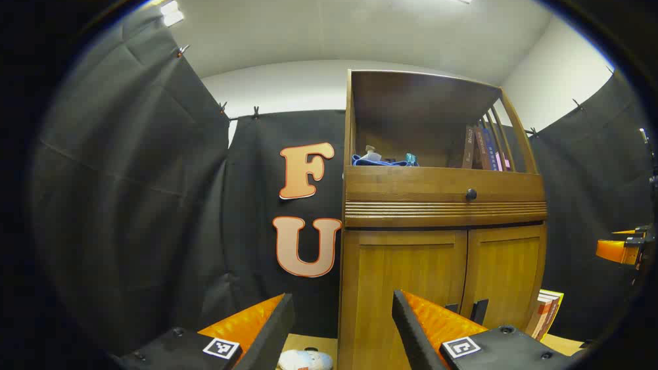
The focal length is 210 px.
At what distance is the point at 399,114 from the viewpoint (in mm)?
841

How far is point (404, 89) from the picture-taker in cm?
69.2

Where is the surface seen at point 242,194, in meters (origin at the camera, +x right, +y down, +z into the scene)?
(-0.441, 0.051, 1.003)

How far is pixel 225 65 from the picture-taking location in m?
2.258

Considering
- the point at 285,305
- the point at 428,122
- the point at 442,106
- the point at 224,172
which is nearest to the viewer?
the point at 285,305

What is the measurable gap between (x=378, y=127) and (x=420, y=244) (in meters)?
0.671

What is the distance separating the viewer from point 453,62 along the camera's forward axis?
1783 millimetres

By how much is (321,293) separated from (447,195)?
2.445 feet

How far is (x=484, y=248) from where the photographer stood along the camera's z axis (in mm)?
363

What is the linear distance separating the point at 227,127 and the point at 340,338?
126.8 centimetres

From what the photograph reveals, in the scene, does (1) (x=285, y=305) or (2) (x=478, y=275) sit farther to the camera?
(2) (x=478, y=275)

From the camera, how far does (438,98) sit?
0.704 metres

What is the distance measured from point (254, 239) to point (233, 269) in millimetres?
205

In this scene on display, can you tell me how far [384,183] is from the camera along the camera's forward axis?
439mm

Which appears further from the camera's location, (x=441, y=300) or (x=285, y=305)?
(x=441, y=300)

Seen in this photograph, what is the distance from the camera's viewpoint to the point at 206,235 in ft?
2.637

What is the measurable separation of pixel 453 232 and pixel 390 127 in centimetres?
65.9

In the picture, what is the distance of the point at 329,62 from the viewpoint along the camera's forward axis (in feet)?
7.107

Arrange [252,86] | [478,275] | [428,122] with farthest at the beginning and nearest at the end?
1. [252,86]
2. [428,122]
3. [478,275]

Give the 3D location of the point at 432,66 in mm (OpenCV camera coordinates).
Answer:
(1233, -1708, 1977)

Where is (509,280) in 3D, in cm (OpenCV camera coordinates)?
(44.7, 26.0, 31.9)

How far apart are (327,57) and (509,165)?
2503mm

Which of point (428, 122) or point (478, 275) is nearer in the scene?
point (478, 275)
